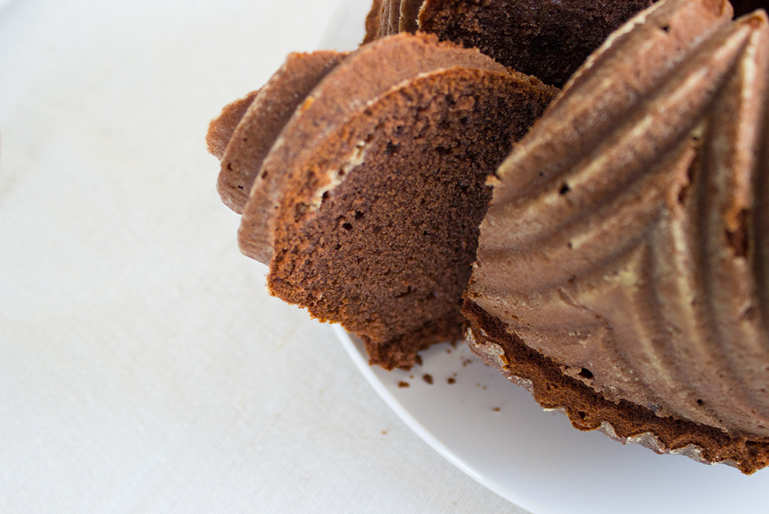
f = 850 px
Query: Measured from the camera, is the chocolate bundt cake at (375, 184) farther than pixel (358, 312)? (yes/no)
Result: No.
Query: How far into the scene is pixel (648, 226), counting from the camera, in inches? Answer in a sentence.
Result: Along the camera's viewing axis, pixel (648, 226) is 7.7 inches out.
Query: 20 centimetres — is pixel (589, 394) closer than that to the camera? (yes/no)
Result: No.
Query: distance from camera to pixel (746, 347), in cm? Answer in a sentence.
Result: The estimated depth of pixel (746, 347) from the camera is 20.3 centimetres.
